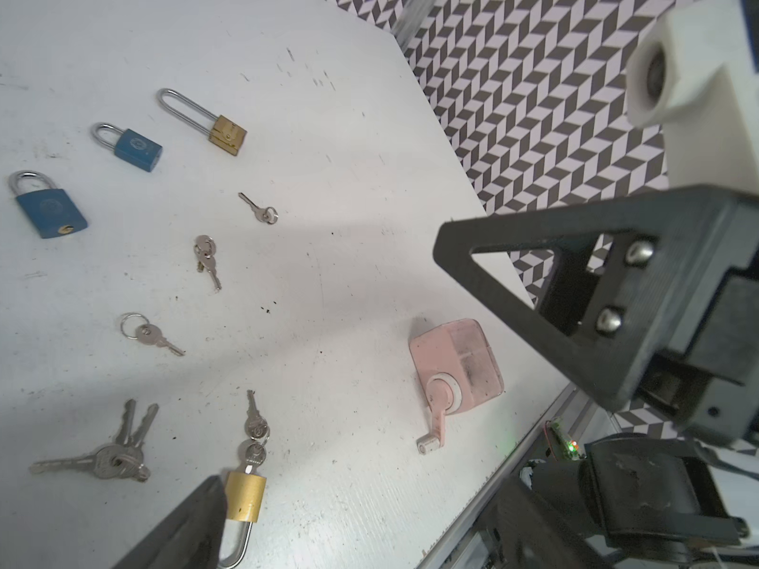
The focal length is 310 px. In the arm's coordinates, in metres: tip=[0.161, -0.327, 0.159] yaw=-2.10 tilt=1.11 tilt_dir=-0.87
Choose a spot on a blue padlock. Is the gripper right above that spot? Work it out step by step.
Blue padlock: pixel (56, 218)
Going straight down, the gripper lands at: (225, 507)
Offset right in the image ≈ -0.131 m
Offset up in the image ≈ 0.143 m
Image right, in the arm's axes = (cos(yaw), sin(yaw)) = (cos(-2.10), sin(-2.10)) = (-0.505, -0.863)
Image up, in the arm's axes = (-sin(yaw), cos(yaw)) = (0.863, -0.505)
Move = offset right × image right + offset up × image up = -0.131 × (-0.505, -0.863) + 0.143 × (0.863, -0.505) = (0.190, 0.041) m
Target = tip + move = (0.161, -0.327) + (0.190, 0.041) = (0.351, -0.286) m
Length of the move = √(0.190² + 0.041²) = 0.194 m
Lined up (within 0.02 m)? 0.194 ≥ 0.02, so no
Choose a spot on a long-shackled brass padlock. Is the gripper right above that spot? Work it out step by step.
Long-shackled brass padlock: pixel (227, 135)
Going straight down, the gripper lands at: (225, 507)
Offset right in the image ≈ -0.057 m
Offset up in the image ≈ 0.276 m
Image right, in the arm's axes = (cos(yaw), sin(yaw)) = (cos(-2.10), sin(-2.10)) = (-0.505, -0.863)
Image up, in the arm's axes = (-sin(yaw), cos(yaw)) = (0.863, -0.505)
Move = offset right × image right + offset up × image up = -0.057 × (-0.505, -0.863) + 0.276 × (0.863, -0.505) = (0.267, -0.090) m
Target = tip + move = (0.161, -0.327) + (0.267, -0.090) = (0.428, -0.417) m
Length of the move = √(0.267² + (-0.090)²) = 0.282 m
Lined up (within 0.02 m)? 0.282 ≥ 0.02, so no
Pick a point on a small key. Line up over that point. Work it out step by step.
Small key: pixel (265, 214)
Going straight down, the gripper lands at: (225, 507)
Offset right in the image ≈ -0.009 m (as if seen from straight overhead; perspective puts the point's pixel right of the landing spot)
Offset up in the image ≈ 0.219 m
Image right, in the arm's axes = (cos(yaw), sin(yaw)) = (cos(-2.10), sin(-2.10)) = (-0.505, -0.863)
Image up, in the arm's axes = (-sin(yaw), cos(yaw)) = (0.863, -0.505)
Move = offset right × image right + offset up × image up = -0.009 × (-0.505, -0.863) + 0.219 × (0.863, -0.505) = (0.194, -0.103) m
Target = tip + move = (0.161, -0.327) + (0.194, -0.103) = (0.355, -0.430) m
Length of the move = √(0.194² + (-0.103)²) = 0.220 m
Lined up to begin with (within 0.02 m)? 0.220 ≥ 0.02, so no
